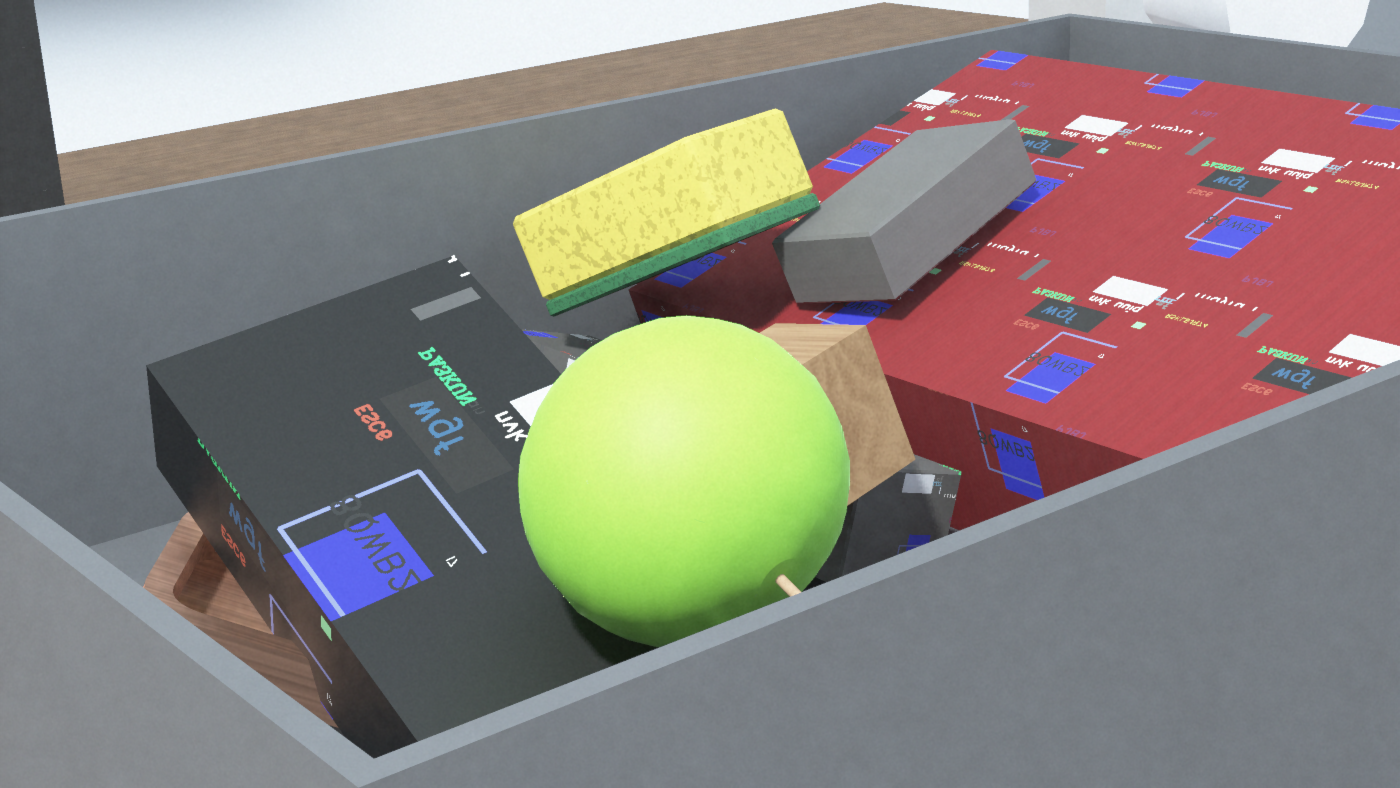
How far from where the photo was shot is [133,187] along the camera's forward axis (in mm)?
4732

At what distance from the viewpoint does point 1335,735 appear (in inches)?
18.42

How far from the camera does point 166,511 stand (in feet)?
2.31

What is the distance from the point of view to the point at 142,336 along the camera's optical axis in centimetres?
68.4

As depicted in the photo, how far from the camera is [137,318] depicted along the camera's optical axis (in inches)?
26.84

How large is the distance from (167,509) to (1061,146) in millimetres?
352

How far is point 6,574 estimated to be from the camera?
416 mm

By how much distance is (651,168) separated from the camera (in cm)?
66.9

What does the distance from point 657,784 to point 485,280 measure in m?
0.45

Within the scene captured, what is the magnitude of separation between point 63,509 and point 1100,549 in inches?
16.13

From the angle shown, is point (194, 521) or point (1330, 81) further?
point (1330, 81)

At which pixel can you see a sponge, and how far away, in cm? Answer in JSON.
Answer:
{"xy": [666, 210], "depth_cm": 67.1}

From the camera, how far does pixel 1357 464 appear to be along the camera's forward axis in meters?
0.45

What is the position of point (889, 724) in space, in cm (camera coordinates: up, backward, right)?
(-6.1, -36.9, 3.5)

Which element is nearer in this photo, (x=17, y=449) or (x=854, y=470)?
(x=854, y=470)

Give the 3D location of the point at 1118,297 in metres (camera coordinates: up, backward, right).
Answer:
(0.031, -0.651, 0.135)

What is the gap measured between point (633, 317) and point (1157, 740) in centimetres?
42.3

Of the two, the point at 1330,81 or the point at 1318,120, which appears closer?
the point at 1318,120
